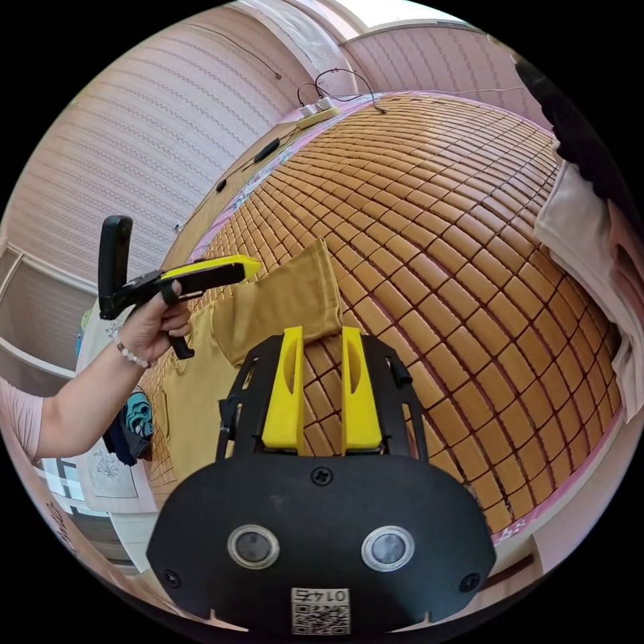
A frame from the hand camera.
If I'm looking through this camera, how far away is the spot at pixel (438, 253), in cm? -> Roughly 22.4 centimeters.
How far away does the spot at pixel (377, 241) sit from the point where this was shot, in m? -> Its depth is about 0.278 meters.
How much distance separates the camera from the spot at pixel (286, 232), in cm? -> Roughly 41.0 centimeters.
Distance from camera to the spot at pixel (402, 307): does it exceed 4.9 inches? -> yep
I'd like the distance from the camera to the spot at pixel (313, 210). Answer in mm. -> It's about 383 millimeters away.
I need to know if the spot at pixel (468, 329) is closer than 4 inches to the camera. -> nope
